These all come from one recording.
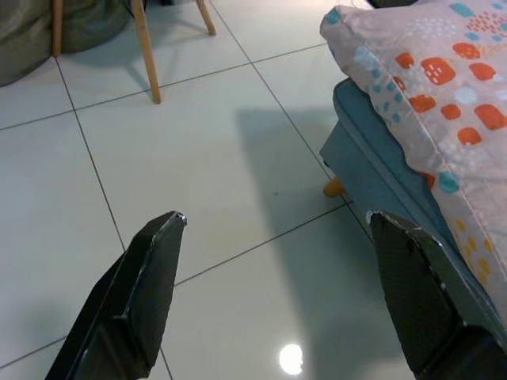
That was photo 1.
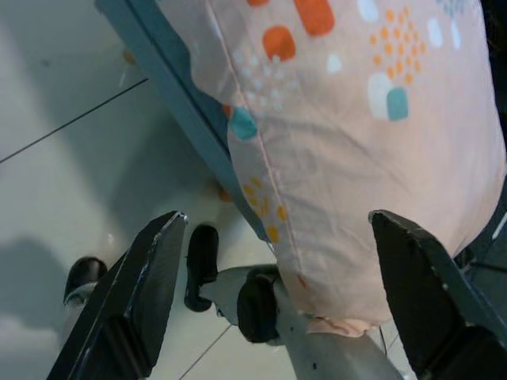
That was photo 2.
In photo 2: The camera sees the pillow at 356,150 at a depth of 0.244m.
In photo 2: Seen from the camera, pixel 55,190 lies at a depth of 0.598m.
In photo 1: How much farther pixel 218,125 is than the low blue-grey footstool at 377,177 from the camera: 0.414m.
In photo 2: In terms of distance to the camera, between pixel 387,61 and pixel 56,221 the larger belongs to pixel 56,221.
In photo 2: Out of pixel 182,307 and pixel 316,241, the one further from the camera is pixel 182,307.
